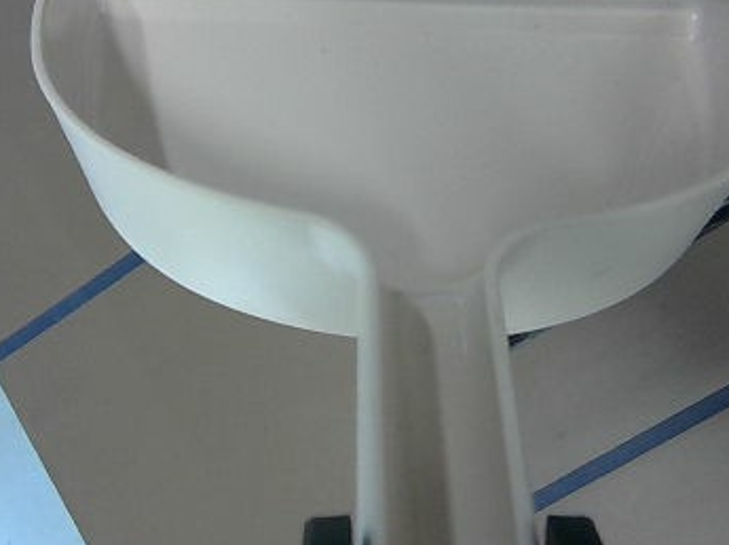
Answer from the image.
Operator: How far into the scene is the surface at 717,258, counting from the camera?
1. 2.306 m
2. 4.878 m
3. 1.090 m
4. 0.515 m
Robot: 4. 0.515 m
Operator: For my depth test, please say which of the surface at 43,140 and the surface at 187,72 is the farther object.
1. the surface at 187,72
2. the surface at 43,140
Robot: 2. the surface at 43,140
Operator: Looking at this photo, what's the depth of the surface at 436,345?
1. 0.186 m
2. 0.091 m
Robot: 1. 0.186 m
